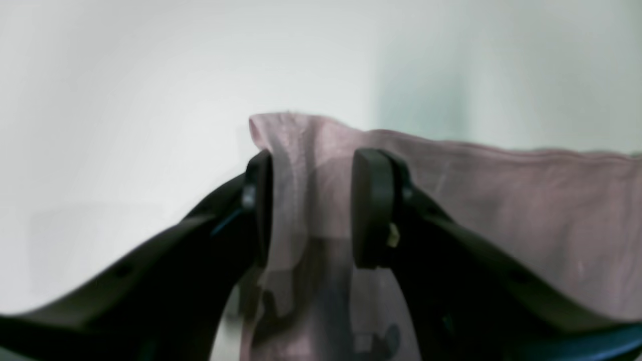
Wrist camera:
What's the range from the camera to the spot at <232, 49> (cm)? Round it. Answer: The depth is 12 cm.
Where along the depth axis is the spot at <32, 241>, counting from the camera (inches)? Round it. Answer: It's about 4 in away.
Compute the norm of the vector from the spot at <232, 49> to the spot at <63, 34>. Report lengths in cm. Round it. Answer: approx 7 cm
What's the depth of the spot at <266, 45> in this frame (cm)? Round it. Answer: 12 cm from the camera.
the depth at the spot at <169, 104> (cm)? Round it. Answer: 12 cm or so.
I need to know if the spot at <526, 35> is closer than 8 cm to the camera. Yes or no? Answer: No
